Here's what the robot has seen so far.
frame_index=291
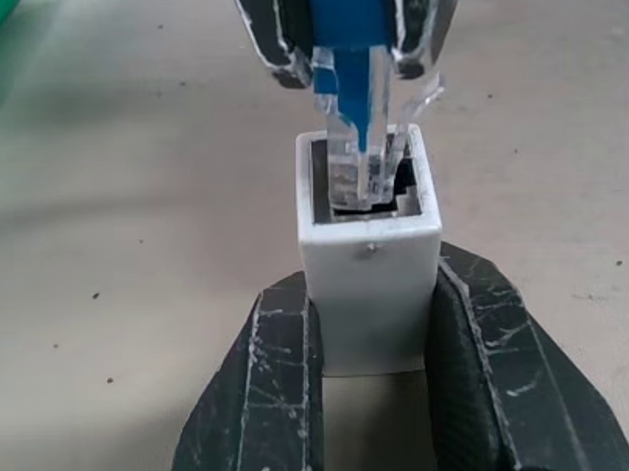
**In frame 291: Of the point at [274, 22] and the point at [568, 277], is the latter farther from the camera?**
yes

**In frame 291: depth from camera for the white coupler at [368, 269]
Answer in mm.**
The white coupler at [368, 269] sits about 81 mm away.

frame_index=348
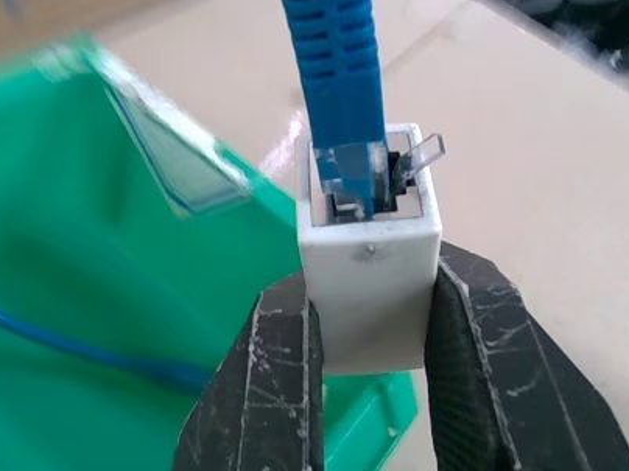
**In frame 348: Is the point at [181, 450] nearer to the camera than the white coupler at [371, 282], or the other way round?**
That's the point at [181, 450].

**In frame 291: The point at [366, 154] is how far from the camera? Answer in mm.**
78 mm, roughly.

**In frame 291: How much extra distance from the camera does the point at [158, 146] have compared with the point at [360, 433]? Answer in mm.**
50 mm farther.

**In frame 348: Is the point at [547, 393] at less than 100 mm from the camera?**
yes

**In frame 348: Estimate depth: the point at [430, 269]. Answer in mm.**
83 mm from the camera.

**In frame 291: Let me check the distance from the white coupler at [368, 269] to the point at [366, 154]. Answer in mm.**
Looks like 15 mm.

